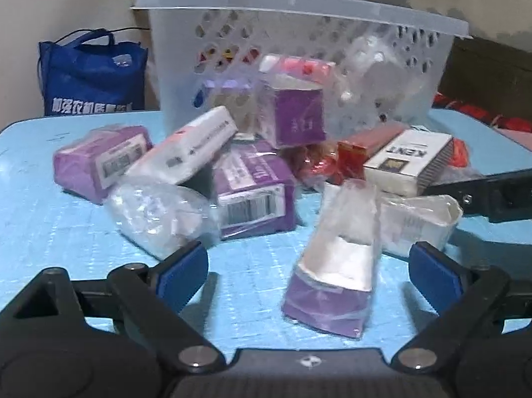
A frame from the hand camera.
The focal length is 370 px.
If you cut the photo in half but wanted to keep the blue shopping bag at pixel (84,77), which half would you throw away, right or left?
Answer:
right
If you counted objects on each side of the photo's vertical midline, which side's count, right or left, would leave out the blue shopping bag at pixel (84,77)?
Answer:
right
